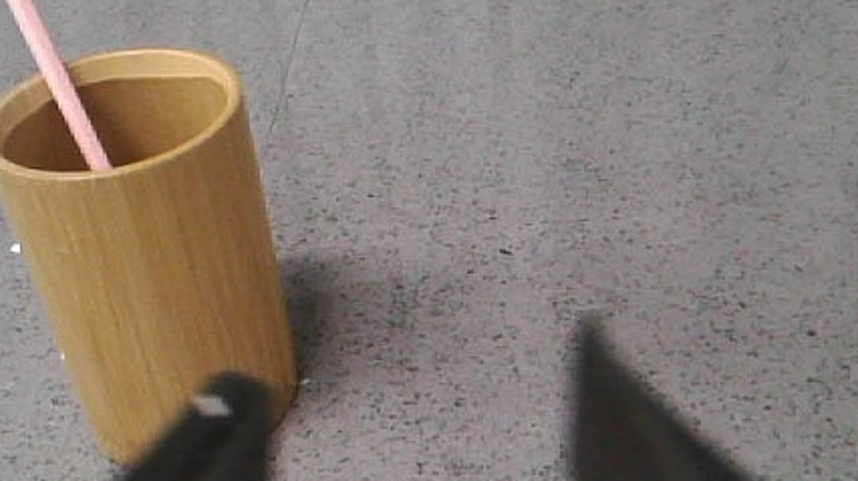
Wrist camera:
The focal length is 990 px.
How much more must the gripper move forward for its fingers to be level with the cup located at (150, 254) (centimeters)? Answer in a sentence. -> Measured along the approach axis, the fingertips are short of the cup located at (150, 254) by 17.2 centimeters.
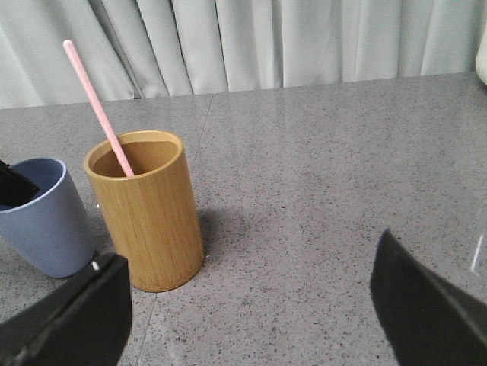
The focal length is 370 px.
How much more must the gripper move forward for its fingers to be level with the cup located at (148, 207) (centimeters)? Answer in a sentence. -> Measured along the approach axis, the fingertips are short of the cup located at (148, 207) by 17.2 centimeters.
